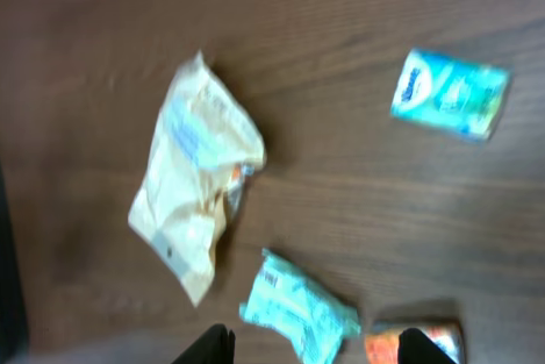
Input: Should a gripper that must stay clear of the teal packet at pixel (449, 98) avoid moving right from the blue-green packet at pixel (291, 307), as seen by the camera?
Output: Yes
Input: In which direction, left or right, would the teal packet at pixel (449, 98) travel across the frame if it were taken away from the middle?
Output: Right
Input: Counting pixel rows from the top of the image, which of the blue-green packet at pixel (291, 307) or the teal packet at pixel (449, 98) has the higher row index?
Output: The blue-green packet
